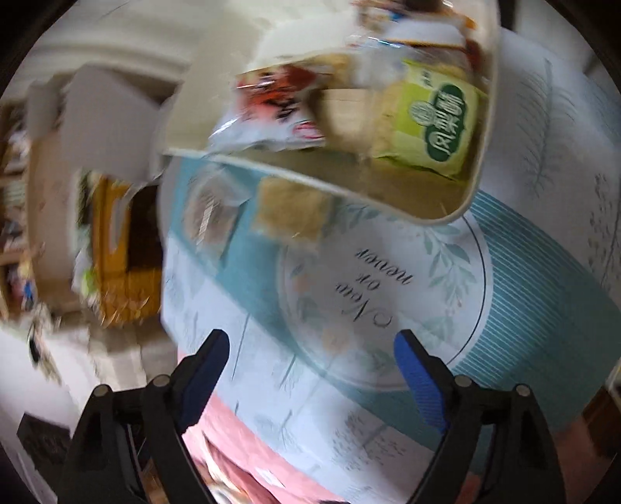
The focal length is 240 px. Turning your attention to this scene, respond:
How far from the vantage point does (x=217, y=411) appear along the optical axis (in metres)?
0.634

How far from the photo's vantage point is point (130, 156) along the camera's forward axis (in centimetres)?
57.7

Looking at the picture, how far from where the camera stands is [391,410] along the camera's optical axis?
7.42 inches

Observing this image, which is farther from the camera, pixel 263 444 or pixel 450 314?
pixel 263 444

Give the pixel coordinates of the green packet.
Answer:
[431, 120]

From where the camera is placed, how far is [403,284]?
0.573 ft

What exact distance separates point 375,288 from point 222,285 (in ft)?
0.672

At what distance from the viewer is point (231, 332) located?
30.4 cm

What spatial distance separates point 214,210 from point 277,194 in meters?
0.082

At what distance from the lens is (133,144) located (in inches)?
21.00

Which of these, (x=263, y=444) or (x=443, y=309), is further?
(x=263, y=444)

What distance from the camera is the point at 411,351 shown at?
0.292ft

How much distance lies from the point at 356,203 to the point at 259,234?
113 millimetres

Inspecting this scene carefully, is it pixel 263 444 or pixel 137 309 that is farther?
pixel 137 309

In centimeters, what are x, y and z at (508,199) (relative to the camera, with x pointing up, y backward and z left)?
(4.9, -12.1, -14.1)

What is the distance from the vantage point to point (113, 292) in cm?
91.8

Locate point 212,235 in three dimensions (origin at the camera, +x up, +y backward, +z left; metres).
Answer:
(0.038, -0.262, 0.117)

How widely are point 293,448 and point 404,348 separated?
298mm
